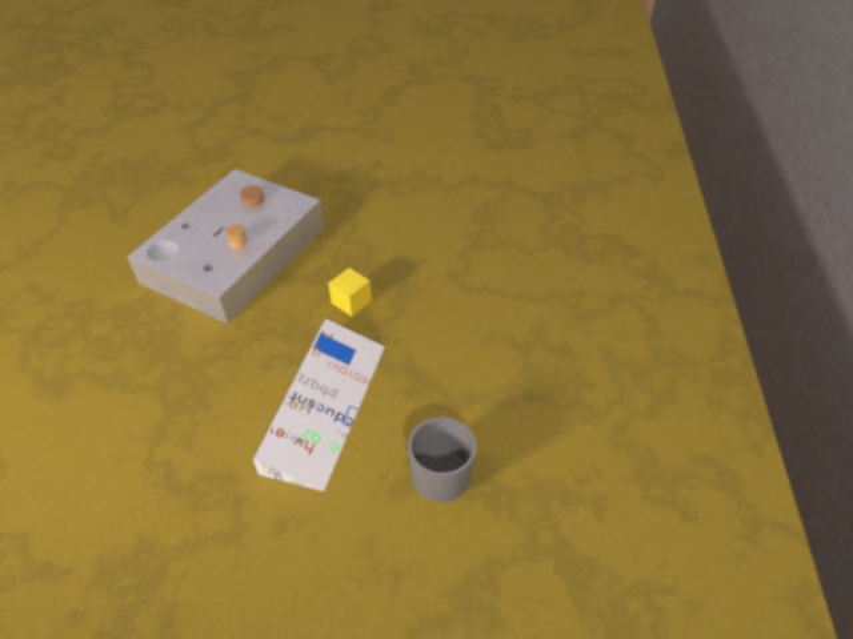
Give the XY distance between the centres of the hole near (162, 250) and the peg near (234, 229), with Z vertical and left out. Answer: 71 mm
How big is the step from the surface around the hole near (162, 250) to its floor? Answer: 7 mm
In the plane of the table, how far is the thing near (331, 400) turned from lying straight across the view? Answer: 74°
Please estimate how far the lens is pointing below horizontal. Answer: 48°
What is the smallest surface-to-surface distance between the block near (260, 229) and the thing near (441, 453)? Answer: 228 mm
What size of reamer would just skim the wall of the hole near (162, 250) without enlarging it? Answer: 29 mm
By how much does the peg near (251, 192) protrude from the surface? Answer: 9 mm
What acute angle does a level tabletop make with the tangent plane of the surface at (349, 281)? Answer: 0°
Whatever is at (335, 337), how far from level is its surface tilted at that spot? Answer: 22°
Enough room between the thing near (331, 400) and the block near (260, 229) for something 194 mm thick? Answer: No
